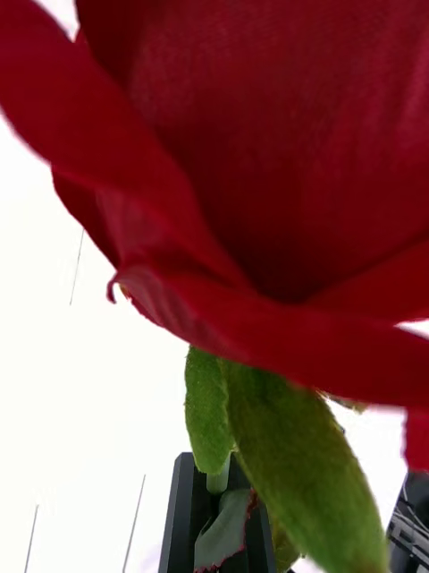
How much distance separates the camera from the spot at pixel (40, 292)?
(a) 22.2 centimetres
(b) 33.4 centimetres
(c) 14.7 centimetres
c
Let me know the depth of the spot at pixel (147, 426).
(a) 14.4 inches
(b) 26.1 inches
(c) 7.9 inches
c
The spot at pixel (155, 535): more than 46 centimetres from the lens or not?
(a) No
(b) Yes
a
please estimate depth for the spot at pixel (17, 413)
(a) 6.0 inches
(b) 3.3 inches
a
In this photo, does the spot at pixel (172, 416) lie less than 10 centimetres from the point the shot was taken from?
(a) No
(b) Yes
a
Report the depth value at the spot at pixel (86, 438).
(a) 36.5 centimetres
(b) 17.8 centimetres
b
